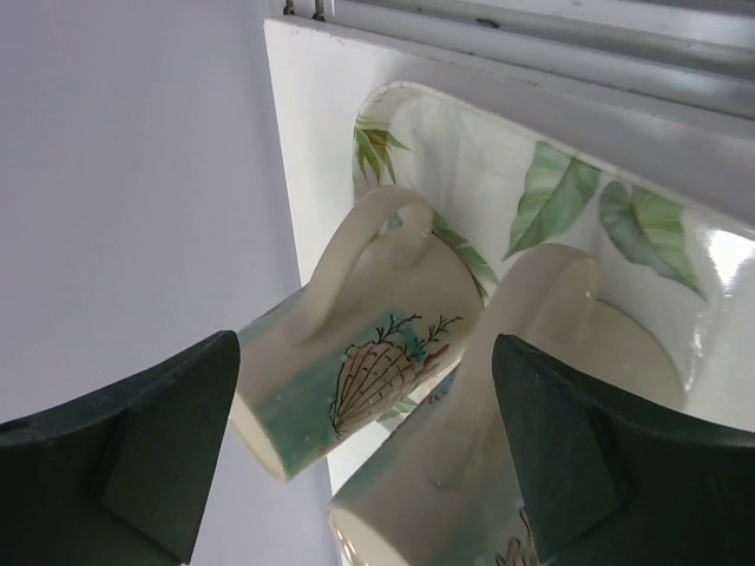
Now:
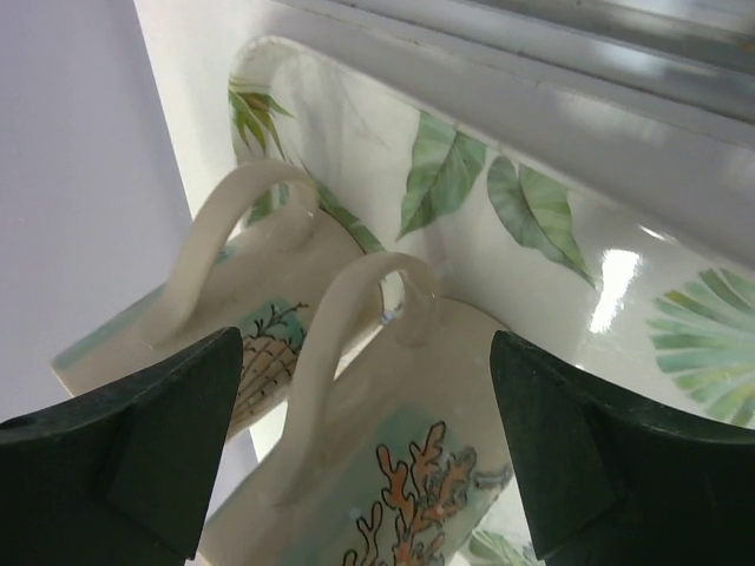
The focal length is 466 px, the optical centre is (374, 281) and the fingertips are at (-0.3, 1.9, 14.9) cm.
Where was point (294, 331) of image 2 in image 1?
[409, 340]
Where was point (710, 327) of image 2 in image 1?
out of view
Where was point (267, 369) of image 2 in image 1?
[385, 373]
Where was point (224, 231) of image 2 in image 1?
[363, 243]
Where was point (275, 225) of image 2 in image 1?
[392, 244]
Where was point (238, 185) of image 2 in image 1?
[373, 205]
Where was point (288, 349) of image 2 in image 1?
[403, 356]
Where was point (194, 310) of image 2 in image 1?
[328, 316]
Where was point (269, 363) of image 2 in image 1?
[387, 367]
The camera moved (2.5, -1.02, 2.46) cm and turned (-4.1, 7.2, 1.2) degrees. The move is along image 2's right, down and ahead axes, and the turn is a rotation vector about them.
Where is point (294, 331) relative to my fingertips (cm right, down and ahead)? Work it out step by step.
In image 1: (409, 340)
Lens distortion: small
Corrected for the turn = (409, 340) rotated by (4.1, -7.2, -1.2) degrees = (351, 306)
Parallax in x = 351 - 294 = 57 px
Pixels from centre = 351 - 374 = -23 px
Depth = (focal length × move right - pixels from centre × move ahead) / parallax = (466 × 2.5 - (-23) × 2.46) / 57 = (1165 - (-56.58)) / 57 = 1221.58 / 57 = 21.4 cm
Right of the camera = (x - centre x) × depth / focal length = (294 - 374) × 21.4 / 466 = -3.7 cm
Down from the camera = (y - centre y) × depth / focal length = (331 - 281) × 21.4 / 466 = 2.3 cm
From the fingertips = (right, down, depth) - fingertips = (-3.7, 2.3, 21.4) - (-0.3, 1.9, 14.9) = (-3.4, 0.4, 6.5) cm
Between the fingers? no
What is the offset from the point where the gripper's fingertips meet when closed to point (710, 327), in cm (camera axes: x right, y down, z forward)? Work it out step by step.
In image 1: out of view, so can't triangulate
Depth by eye ≈ 14.7 cm
Right of the camera ≈ 10.8 cm
Down from the camera ≈ 1.5 cm
From the fingertips = (right, down, depth) - fingertips = (10.8, 1.5, 14.7) - (-0.3, 1.9, 14.9) = (11.1, -0.4, -0.2) cm
Between the fingers? no
